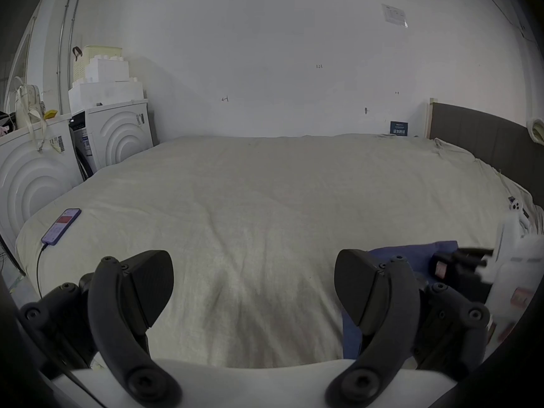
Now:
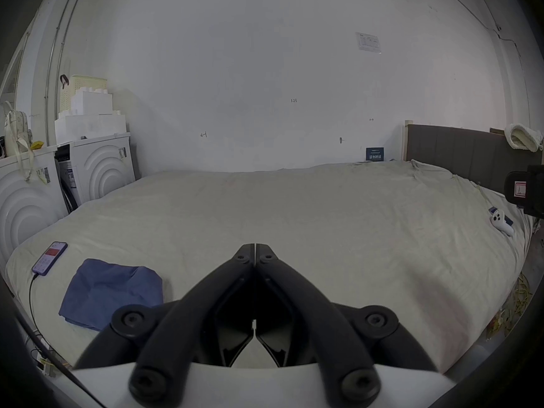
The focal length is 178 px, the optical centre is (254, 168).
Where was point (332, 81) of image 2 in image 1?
[359, 49]
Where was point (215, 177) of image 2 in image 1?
[237, 141]
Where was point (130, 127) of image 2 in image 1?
[147, 94]
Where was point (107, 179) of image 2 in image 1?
[125, 146]
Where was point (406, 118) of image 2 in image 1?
[431, 96]
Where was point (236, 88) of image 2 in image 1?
[259, 52]
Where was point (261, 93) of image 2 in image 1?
[285, 57]
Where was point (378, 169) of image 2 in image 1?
[403, 143]
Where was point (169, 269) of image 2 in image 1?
[194, 229]
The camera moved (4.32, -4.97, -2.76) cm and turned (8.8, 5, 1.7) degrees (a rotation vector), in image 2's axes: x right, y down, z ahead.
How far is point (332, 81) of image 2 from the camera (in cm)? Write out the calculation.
In image 1: (359, 49)
Lens distortion: too large to triangulate
Depth ≈ 108.5 cm
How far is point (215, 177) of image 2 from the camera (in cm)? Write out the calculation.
In image 1: (237, 141)
Lens distortion: small
Without the rotation = (237, 141) rotated by (-8.8, -5, -1.7) degrees = (221, 169)
Shift in y = 169 − 177 = -8 px, too small to triangulate
Depth ≈ 103.9 cm
